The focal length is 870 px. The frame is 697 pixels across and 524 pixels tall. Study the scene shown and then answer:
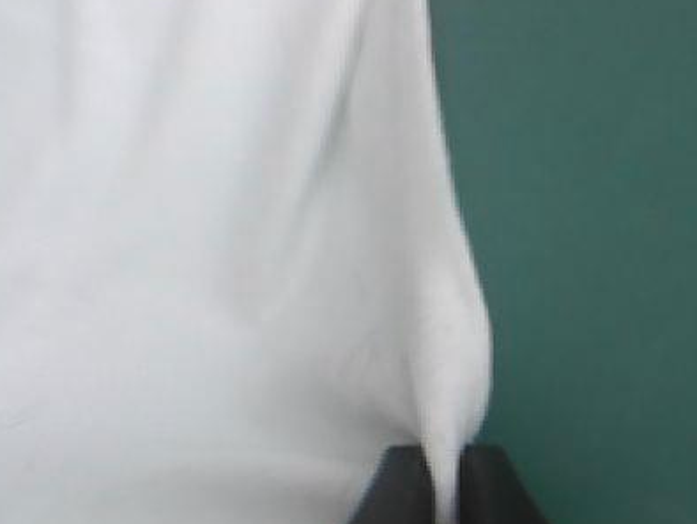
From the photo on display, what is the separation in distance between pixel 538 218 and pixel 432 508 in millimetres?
143

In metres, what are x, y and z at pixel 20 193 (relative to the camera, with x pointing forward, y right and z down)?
(0.247, -0.088, -0.018)

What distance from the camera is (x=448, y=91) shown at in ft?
0.773

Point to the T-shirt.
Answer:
[133,250]

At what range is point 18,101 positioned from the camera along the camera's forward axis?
25.0 centimetres

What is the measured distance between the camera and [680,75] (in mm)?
229

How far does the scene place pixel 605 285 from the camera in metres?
0.229

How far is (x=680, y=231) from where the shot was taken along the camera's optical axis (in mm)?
228

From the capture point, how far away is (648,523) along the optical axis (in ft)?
0.735

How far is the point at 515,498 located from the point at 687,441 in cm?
14.7

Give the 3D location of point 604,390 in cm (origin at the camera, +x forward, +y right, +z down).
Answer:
(22.7, 6.8, 3.4)

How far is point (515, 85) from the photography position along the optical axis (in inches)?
9.24

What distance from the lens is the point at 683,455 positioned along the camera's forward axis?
0.741ft

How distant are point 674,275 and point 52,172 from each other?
0.559 feet

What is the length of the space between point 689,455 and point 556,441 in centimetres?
3.6
